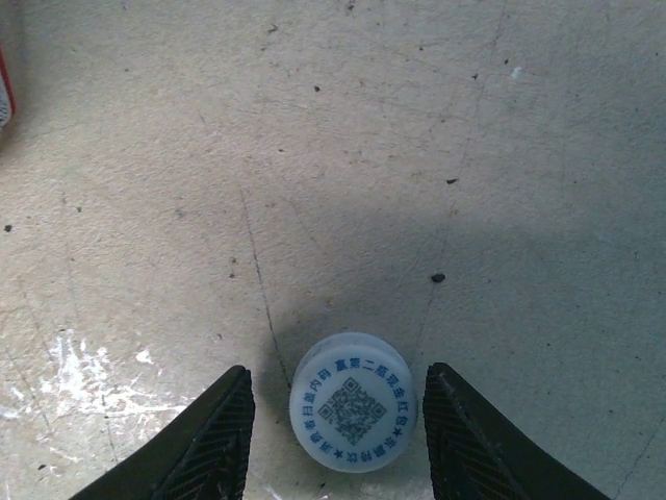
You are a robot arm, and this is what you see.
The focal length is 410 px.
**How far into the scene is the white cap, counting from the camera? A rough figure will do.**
approximately 0.09 m

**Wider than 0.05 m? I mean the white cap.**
no

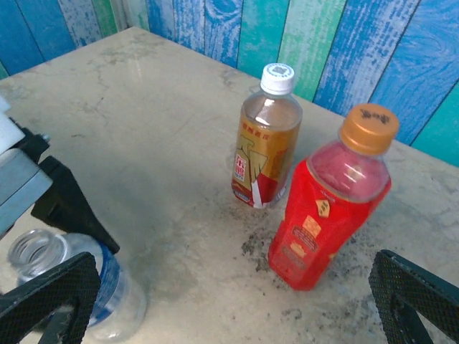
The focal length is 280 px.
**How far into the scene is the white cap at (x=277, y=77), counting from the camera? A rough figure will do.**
approximately 0.25 m

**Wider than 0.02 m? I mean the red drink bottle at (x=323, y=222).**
yes

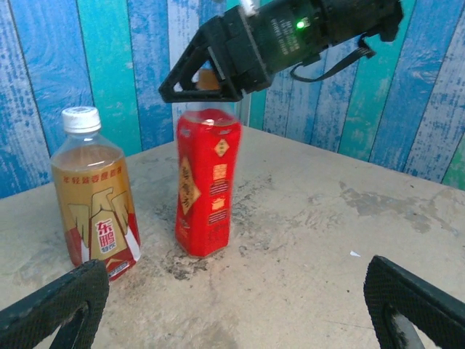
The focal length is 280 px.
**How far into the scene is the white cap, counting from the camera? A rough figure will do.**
approximately 0.25 m

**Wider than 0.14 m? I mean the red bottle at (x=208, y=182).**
no

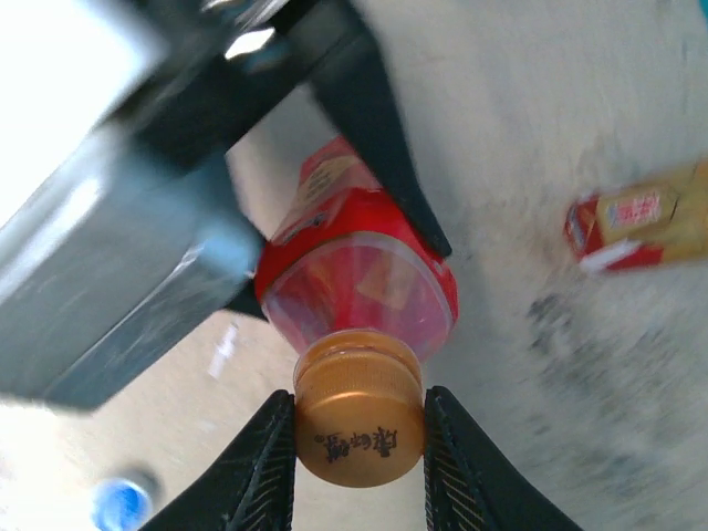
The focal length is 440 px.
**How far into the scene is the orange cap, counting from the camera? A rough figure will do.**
approximately 0.08 m

